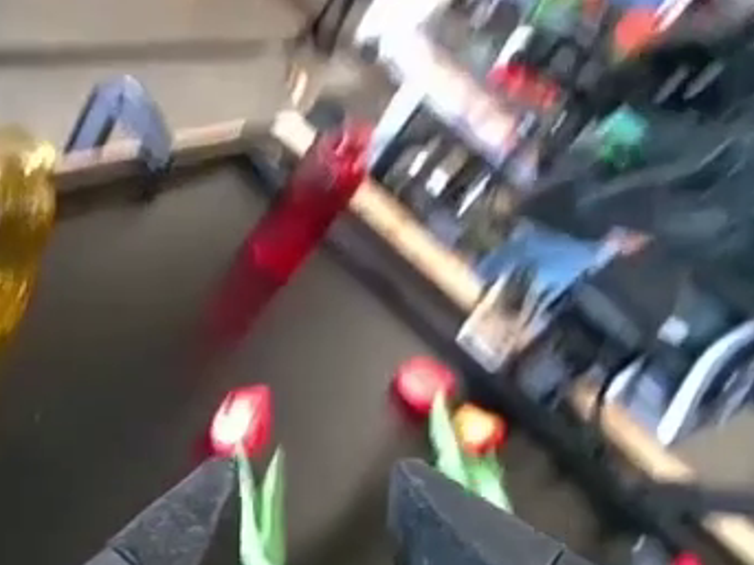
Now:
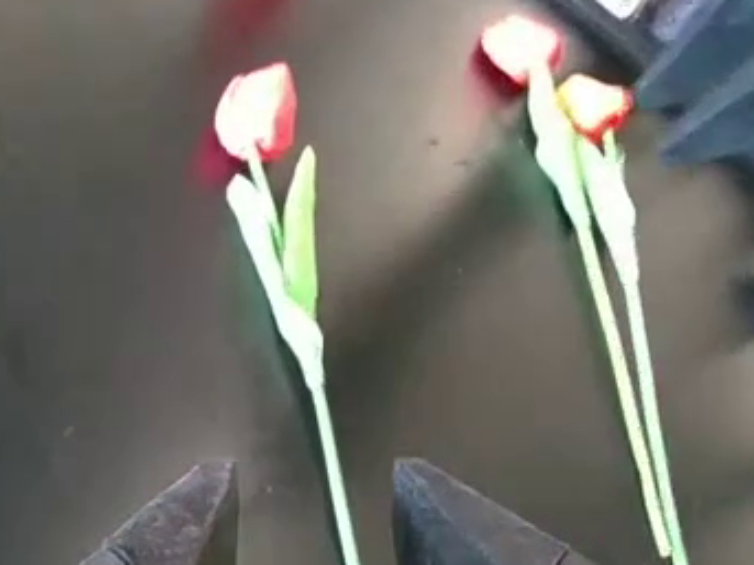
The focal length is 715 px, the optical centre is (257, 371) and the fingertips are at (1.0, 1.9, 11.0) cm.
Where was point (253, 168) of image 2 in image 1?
[240, 458]
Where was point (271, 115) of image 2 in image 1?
[255, 422]
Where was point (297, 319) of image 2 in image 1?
out of view
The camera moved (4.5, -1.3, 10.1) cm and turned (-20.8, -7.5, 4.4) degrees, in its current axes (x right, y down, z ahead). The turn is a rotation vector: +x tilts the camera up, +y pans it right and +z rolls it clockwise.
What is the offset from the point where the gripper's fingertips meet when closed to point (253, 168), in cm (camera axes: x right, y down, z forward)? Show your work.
In image 1: (240, 458)
Lens distortion: small
Corrected for the turn = (240, 458) rotated by (20.8, 7.5, -4.4) degrees = (332, 192)
Shift in x = 332 − 253 = 79 px
Pixels from centre = 332 − 257 = 75 px
Depth = (focal length × move right − pixels from centre × move ahead) / shift = (715 × 4.5 − 75 × 10.1) / 79 = (3217.5 − 757.5) / 79 = 2460 / 79 = 31.1 cm
Right of the camera = (x − centre x) × depth / focal length = (253 − 257) × 31.1 / 715 = -0.2 cm
Down from the camera = (y − centre y) × depth / focal length = (168 − 371) × 31.1 / 715 = -8.8 cm
Offset = (right, down, depth) − fingertips = (-0.2, -8.8, 31.1) − (1.0, 1.9, 11.0) = (-1.2, -10.7, 20.1) cm
Between the fingers? no
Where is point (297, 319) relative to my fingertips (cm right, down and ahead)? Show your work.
In image 1: out of view, so can't triangulate
Depth ≈ 28.7 cm
Right of the camera = (x − centre x) × depth / focal length = (297 − 257) × 28.7 / 715 = 1.6 cm
Down from the camera = (y − centre y) × depth / focal length = (319 − 371) × 28.7 / 715 = -2.1 cm
Offset = (right, down, depth) − fingertips = (1.6, -2.1, 28.7) − (1.0, 1.9, 11.0) = (0.6, -4.0, 17.7) cm
Between the fingers? no
